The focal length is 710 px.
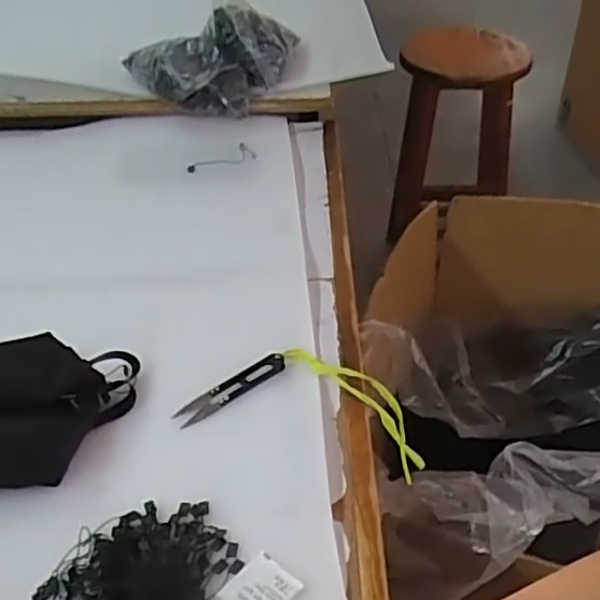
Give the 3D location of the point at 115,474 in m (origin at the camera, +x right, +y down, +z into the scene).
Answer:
(-0.136, 0.129, 0.522)

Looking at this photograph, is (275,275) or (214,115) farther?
(214,115)

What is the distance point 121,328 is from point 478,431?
0.587 m

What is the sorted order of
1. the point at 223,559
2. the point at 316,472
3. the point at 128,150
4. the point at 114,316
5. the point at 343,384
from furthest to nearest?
the point at 128,150
the point at 114,316
the point at 343,384
the point at 316,472
the point at 223,559

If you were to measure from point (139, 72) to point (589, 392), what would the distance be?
82.8 cm

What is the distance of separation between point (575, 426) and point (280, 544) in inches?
32.07

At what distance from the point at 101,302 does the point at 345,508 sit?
12.64 inches

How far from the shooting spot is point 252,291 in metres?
0.680

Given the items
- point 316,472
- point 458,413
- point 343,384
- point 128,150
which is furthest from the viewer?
point 458,413

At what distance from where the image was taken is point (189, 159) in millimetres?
841

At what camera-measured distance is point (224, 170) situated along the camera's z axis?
84.7cm

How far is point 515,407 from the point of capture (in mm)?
1146

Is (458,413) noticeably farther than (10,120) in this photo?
Yes

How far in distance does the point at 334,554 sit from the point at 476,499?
244 mm

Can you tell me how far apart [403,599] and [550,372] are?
2.027 feet

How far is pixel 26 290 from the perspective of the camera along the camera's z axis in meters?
0.691

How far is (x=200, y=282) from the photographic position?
27.24 inches

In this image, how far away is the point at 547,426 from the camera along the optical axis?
113.7cm

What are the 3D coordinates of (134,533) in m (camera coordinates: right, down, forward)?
(-0.114, 0.161, 0.486)

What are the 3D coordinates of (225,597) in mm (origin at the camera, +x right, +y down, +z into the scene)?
(-48, 191, 448)

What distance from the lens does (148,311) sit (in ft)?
2.227

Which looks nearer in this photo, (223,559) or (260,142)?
(223,559)

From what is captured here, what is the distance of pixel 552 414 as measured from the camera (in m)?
1.140
